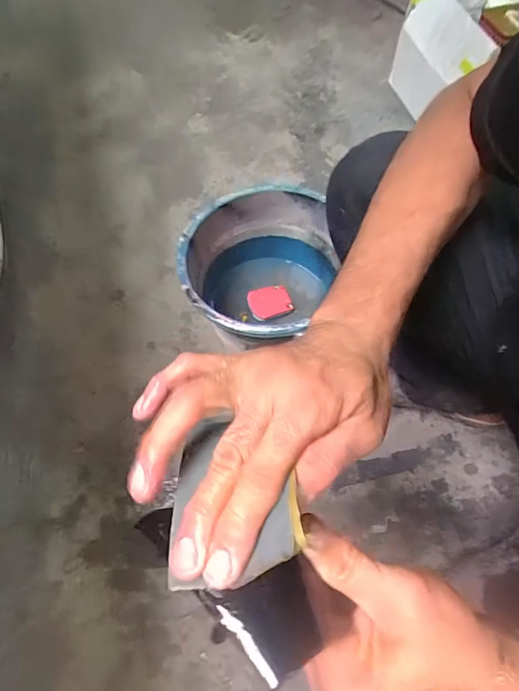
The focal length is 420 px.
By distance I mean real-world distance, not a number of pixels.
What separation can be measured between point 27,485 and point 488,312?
2.434ft

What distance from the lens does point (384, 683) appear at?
0.206 m

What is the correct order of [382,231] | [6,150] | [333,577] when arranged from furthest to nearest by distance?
1. [6,150]
2. [382,231]
3. [333,577]

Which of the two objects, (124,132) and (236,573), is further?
(124,132)

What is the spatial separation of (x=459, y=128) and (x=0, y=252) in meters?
0.863

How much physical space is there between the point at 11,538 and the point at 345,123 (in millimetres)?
1156

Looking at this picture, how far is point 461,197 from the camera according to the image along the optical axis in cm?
31.0

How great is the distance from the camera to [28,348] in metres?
0.762

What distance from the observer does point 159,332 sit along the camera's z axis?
0.782m

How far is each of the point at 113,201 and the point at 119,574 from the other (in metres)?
0.815

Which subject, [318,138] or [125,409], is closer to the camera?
[125,409]

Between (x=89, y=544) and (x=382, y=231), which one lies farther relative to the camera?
(x=89, y=544)

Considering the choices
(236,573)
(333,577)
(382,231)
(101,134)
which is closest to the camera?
(236,573)

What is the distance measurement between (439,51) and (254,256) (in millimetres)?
565

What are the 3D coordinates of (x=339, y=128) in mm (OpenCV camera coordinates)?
(212, -578, 1105)

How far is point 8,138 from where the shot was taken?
3.710ft

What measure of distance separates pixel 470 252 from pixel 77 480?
0.689 m

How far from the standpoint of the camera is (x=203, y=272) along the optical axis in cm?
70.9

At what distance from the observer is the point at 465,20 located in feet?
2.659

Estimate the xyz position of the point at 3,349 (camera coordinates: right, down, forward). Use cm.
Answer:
(-45.3, 0.8, 73.6)

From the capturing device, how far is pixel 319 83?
109.3cm

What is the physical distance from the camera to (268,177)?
1.006 metres

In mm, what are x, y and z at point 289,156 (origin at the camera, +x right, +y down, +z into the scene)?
(76, -475, 1042)
